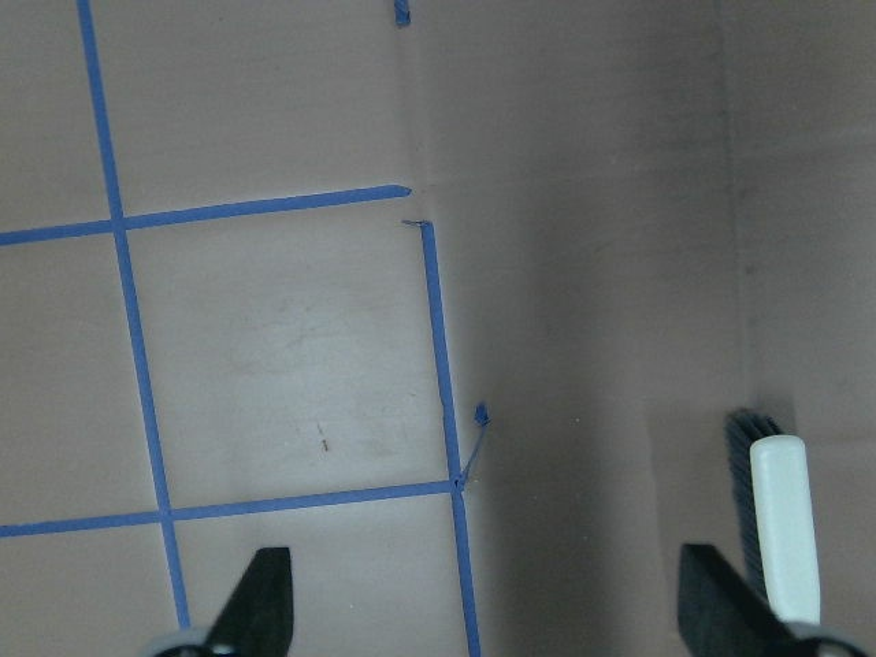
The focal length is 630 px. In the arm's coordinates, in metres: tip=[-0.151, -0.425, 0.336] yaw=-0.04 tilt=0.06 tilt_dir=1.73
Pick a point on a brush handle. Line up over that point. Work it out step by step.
Brush handle: at (780, 475)
Where the gripper would land: (465, 377)
Gap right in the image ≈ 0.223 m
Gap up in the image ≈ -0.067 m
Image right, in the arm's axes = (cos(yaw), sin(yaw)) = (cos(-0.04), sin(-0.04)) = (0.999, -0.040)
Image up, in the arm's axes = (-sin(yaw), cos(yaw)) = (0.040, 0.999)
Move = gap right * image right + gap up * image up = 0.223 * (0.999, -0.040) + (-0.067) * (0.040, 0.999) = (0.220, -0.076) m
Target = tip + move = (-0.151, -0.425) + (0.220, -0.076) = (0.069, -0.501) m
Length of the move = sqrt(0.220^2 + (-0.076)^2) = 0.233 m
Lined up before the move (within 0.02 m)? 0.233 >= 0.02, so no
